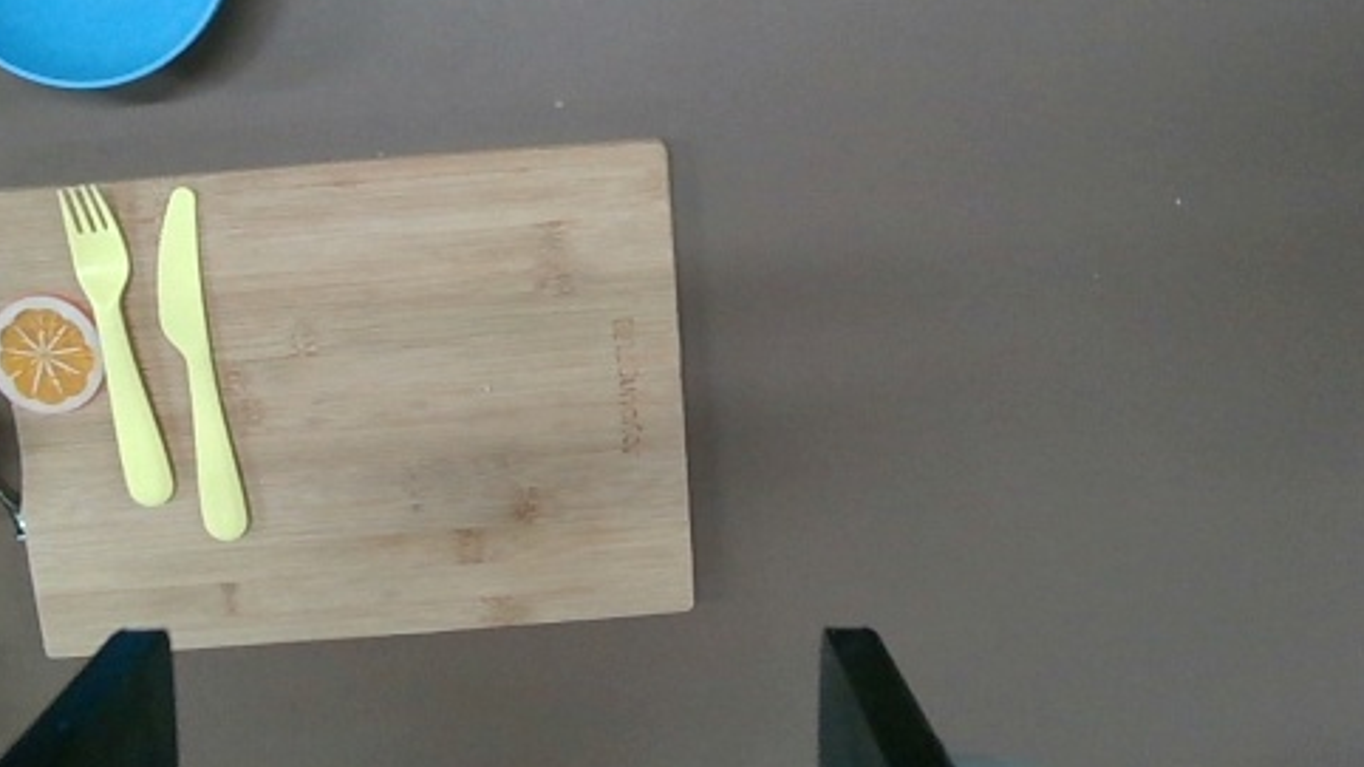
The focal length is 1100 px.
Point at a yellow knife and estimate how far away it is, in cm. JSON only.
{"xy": [179, 253], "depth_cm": 51.8}
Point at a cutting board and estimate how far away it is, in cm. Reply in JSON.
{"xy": [442, 326], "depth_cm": 52.5}
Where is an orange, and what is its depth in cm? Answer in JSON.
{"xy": [41, 352], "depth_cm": 52.3}
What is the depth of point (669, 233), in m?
0.520
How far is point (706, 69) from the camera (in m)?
0.522
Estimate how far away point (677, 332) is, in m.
0.528
